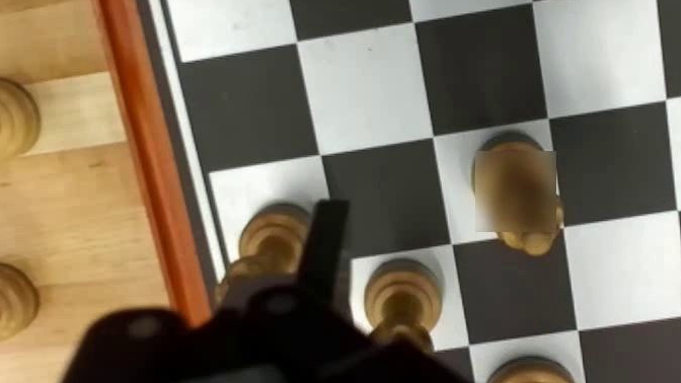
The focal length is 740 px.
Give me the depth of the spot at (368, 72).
252 mm
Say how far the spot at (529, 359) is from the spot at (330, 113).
118 mm
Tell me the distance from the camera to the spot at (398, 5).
244 mm
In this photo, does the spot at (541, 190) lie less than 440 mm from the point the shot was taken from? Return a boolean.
True
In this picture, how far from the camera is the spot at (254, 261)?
230 mm
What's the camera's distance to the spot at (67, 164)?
298 mm
